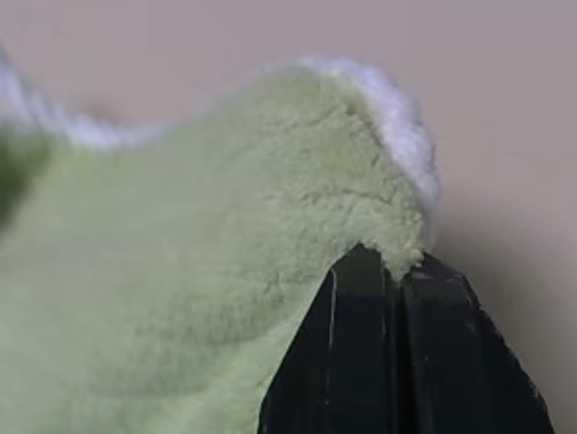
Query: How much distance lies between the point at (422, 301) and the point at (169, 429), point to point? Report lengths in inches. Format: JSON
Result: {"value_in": 3.8}
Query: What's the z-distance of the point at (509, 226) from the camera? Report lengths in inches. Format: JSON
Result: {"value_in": 9.8}
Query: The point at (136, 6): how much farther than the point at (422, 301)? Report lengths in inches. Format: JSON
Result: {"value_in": 9.3}
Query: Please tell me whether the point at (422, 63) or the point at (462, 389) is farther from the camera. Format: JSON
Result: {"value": "point at (422, 63)"}
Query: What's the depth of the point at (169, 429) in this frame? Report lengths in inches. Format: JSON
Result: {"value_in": 7.2}
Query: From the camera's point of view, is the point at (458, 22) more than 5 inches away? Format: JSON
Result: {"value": true}
